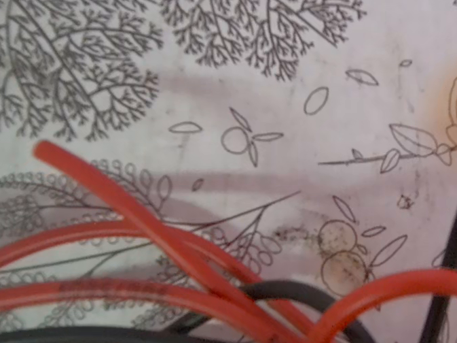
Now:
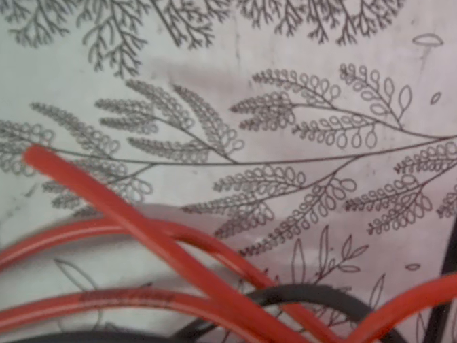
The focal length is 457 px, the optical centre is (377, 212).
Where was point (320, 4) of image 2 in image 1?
[67, 102]
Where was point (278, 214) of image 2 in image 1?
[28, 323]
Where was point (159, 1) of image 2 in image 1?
out of view
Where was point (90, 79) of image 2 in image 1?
out of view
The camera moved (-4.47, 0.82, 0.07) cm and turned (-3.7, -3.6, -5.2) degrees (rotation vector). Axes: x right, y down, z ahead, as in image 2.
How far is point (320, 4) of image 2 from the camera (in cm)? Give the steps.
In image 1: (67, 102)
Lens distortion: small, but non-square pixels can throw off triangulation
Depth ≈ 9.8 cm
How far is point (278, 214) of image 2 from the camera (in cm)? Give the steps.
In image 1: (28, 323)
Lens distortion: small, but non-square pixels can throw off triangulation
Depth ≈ 9.7 cm
